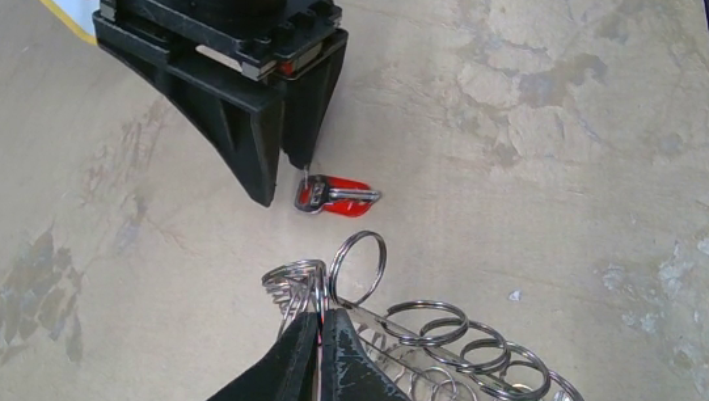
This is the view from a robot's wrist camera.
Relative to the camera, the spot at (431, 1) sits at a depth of 38.1 centimetres.
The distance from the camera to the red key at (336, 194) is 33.3 centimetres.
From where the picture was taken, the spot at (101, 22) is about 27.1 centimetres away.
